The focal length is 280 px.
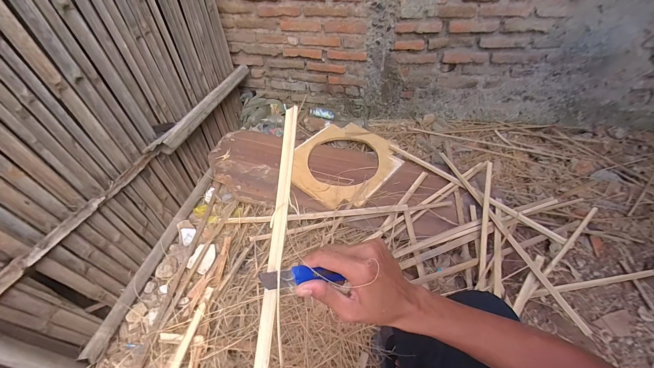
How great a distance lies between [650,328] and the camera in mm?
859

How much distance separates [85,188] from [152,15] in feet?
1.992

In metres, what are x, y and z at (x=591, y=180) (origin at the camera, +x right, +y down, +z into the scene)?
(1.151, -0.017, 1.220)

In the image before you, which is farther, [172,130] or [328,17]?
[328,17]

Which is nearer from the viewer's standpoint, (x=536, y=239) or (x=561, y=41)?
(x=536, y=239)

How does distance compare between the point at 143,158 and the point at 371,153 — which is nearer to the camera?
the point at 143,158

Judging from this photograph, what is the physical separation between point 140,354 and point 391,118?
1.465 m

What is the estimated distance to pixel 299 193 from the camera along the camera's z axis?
117.2 cm

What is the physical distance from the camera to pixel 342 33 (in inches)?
53.02

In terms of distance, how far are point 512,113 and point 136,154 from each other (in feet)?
5.718

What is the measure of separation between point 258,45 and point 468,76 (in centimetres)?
109.0

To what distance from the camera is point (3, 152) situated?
2.045 ft

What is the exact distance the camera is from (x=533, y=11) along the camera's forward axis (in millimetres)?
1168

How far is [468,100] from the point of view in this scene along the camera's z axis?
148.5 centimetres

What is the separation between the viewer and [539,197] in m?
1.160

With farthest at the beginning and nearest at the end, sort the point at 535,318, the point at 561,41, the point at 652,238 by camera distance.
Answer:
the point at 561,41, the point at 652,238, the point at 535,318

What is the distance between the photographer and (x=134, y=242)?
0.963 meters

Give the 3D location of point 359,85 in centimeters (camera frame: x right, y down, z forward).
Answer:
(17.2, -52.4, 149.4)

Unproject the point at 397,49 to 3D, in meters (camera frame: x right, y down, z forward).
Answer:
(0.345, -0.654, 1.365)

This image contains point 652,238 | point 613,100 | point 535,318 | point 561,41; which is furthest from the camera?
point 613,100

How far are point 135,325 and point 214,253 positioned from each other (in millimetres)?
304

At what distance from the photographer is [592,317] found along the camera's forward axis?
2.902 feet

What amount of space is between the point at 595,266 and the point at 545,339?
3.278 ft
